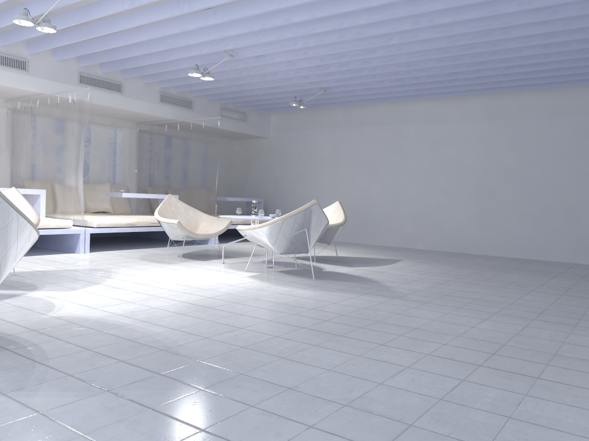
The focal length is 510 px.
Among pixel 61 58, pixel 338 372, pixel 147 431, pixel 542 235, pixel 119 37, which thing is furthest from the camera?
pixel 542 235

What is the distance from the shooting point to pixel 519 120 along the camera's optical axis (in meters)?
7.75

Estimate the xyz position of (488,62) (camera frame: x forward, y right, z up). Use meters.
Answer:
(6.23, 2.36, 1.93)

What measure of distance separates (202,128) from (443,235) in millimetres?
4298

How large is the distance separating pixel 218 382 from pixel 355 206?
7.54 m

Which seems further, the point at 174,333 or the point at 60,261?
the point at 60,261

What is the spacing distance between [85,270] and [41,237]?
220cm

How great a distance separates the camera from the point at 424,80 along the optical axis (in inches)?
278

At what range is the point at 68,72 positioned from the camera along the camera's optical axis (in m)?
6.88

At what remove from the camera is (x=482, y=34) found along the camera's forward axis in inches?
206

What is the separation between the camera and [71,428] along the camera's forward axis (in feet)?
5.23

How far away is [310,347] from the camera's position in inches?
102

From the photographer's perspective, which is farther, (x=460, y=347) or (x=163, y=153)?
(x=163, y=153)

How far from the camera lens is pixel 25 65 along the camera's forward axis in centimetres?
641

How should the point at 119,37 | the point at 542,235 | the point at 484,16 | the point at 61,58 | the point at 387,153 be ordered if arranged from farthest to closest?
1. the point at 387,153
2. the point at 542,235
3. the point at 61,58
4. the point at 119,37
5. the point at 484,16

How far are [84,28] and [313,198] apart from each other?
5304 millimetres

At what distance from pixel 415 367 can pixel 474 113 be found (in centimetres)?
670

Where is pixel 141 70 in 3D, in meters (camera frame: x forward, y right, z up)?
(7.30, -2.18, 2.14)

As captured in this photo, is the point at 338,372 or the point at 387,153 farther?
the point at 387,153

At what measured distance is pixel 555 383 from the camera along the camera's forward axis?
218cm

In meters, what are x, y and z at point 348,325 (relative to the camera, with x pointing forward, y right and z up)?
(3.06, 0.33, -0.63)

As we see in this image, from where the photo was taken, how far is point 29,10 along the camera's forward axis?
5028mm

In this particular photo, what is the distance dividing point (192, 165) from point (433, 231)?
13.5 feet
